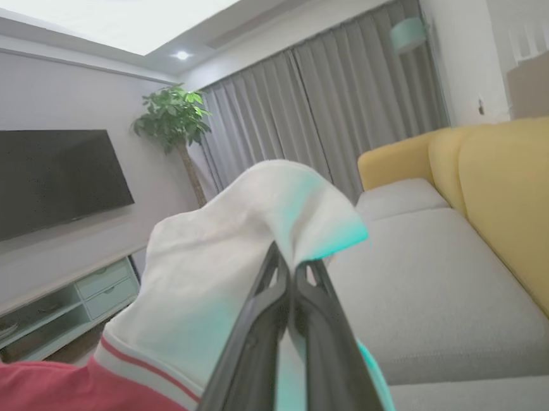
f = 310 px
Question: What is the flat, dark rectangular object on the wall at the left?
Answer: It is a wall-mounted TV.

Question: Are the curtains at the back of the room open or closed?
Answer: Closed

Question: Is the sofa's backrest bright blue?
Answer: No, it's yellow.

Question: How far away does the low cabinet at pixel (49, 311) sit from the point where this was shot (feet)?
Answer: 6.5 ft.

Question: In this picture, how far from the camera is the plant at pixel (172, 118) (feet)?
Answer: 11.1 ft.

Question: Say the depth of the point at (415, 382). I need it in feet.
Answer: 1.9 ft.

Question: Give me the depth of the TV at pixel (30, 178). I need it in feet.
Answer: 7.3 ft.

